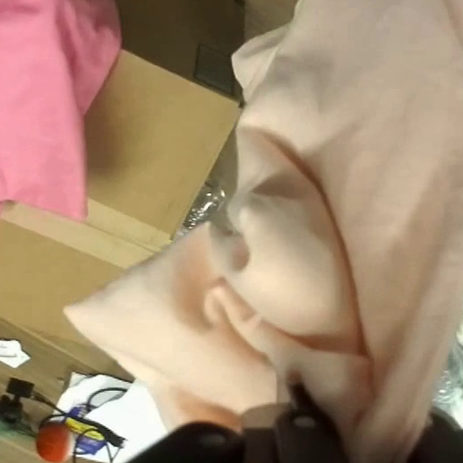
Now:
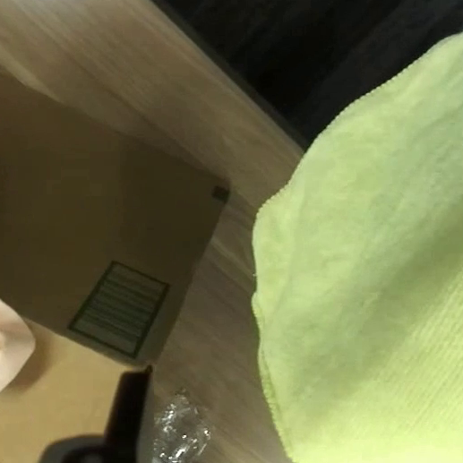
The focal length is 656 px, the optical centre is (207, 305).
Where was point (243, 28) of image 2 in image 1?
out of view
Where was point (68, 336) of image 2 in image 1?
[195, 82]
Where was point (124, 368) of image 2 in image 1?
[230, 102]
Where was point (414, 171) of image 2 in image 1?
out of view
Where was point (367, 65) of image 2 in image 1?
out of view
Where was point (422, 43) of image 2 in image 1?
out of view
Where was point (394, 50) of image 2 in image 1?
out of view
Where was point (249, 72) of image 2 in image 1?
out of view
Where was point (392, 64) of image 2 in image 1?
out of view
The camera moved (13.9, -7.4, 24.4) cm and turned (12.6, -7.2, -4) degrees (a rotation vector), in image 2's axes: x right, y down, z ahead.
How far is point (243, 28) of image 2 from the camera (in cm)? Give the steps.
Same point in image 1: out of view, so can't triangulate
Depth ≈ 116.1 cm
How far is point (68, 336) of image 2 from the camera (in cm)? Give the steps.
Same point in image 1: (195, 82)
Lens distortion: small
Without the rotation = (195, 82) rotated by (-12.6, 7.2, 4) degrees = (287, 236)
Parallax in x = 287 - 68 = 219 px
Pixels from centre = 287 - 207 = 80 px
Depth = (focal length * move right - pixels from centre * move ahead) / parallax = (656 * 13.9 - 80 * 24.4) / 219 = (9118.4 - 1952) / 219 = 7166.4 / 219 = 32.7 cm
